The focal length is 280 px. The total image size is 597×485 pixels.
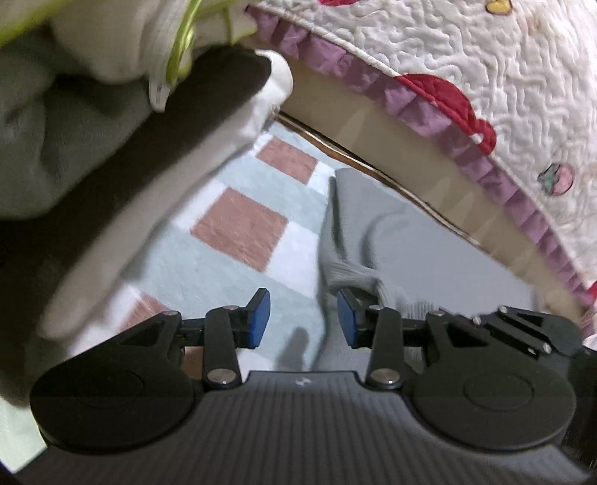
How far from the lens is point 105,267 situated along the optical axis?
135mm

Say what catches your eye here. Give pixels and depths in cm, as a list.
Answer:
- checked rug (239, 228): 24.0 cm
- grey knit shirt (429, 254): 33.4 cm
- purple frill (424, 117): 32.1 cm

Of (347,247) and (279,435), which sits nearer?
(279,435)

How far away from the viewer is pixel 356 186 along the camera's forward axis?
31.6cm

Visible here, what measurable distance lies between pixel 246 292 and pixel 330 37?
1.012 ft

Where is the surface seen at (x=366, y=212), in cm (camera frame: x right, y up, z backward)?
(7.2, 2.0, -30.0)

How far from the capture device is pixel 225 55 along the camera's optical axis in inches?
7.62

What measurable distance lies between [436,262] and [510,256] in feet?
0.83

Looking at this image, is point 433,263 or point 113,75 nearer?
point 113,75

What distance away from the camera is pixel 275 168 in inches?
12.36

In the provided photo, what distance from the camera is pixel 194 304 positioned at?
18.0 centimetres

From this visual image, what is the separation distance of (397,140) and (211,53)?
0.29 m

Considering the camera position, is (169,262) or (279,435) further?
(169,262)

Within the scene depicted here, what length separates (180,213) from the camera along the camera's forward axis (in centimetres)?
22.1

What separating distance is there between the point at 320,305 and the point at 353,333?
128 mm

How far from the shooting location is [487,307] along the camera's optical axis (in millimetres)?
325

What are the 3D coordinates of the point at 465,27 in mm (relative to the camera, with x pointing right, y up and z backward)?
(213, 264, -241)

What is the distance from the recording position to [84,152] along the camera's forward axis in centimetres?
8.7
